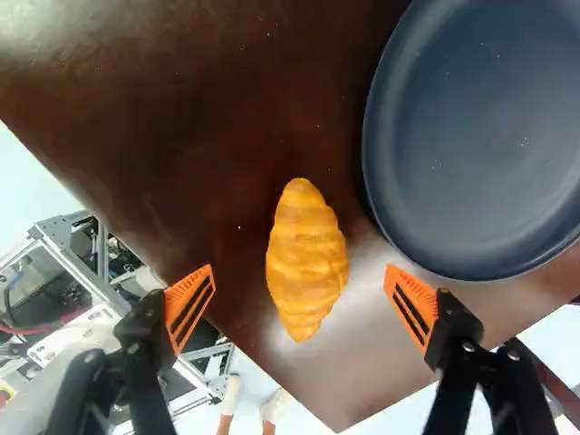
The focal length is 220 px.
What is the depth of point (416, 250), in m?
0.198
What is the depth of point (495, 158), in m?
0.185
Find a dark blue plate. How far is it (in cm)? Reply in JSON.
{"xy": [472, 131], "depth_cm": 17.6}
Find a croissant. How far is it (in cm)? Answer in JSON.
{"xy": [306, 262], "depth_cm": 15.6}
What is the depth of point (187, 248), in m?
0.191
